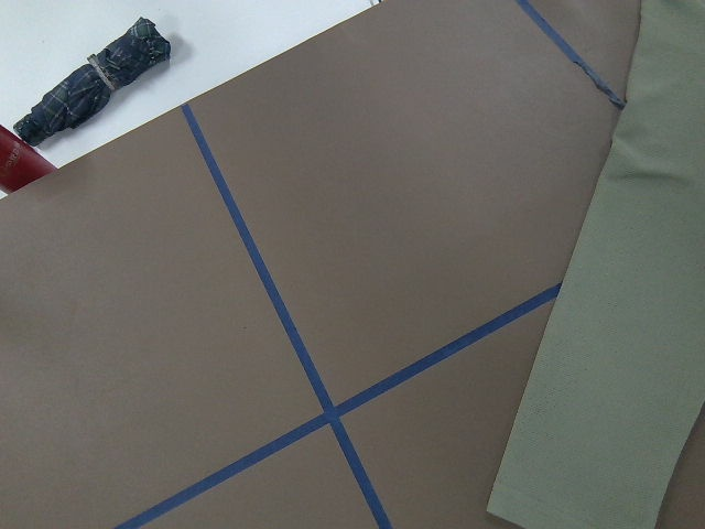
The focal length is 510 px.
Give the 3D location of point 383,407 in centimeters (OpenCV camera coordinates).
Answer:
(2.8, 12.5, 45.8)

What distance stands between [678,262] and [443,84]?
0.971ft

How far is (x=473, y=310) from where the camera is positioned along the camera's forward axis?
0.476 meters

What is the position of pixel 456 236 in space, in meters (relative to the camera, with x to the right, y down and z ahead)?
(0.102, -0.031, 0.503)

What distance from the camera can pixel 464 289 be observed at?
48.4cm

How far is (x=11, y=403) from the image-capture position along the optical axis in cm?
50.8

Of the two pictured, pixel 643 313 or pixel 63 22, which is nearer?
pixel 643 313

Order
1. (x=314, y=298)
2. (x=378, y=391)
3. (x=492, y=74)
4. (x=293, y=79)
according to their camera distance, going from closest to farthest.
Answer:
(x=378, y=391) < (x=314, y=298) < (x=492, y=74) < (x=293, y=79)

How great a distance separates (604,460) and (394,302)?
219 mm

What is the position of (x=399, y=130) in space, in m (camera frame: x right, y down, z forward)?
(0.050, -0.148, 0.554)

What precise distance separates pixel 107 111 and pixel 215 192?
0.318 m

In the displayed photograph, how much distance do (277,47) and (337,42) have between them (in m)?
0.180

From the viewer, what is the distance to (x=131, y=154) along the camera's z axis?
0.593 metres

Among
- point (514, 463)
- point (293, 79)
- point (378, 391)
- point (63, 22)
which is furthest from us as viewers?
point (63, 22)

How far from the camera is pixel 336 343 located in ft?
1.587

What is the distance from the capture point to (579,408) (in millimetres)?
434

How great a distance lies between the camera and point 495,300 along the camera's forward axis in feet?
1.564

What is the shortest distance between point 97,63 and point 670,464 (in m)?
0.825

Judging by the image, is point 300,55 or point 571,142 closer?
point 571,142

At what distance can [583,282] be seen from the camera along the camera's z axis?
470 mm

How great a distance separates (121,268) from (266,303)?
0.167 m

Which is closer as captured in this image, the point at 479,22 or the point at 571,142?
the point at 571,142

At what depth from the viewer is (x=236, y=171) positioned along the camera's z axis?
56.5 cm
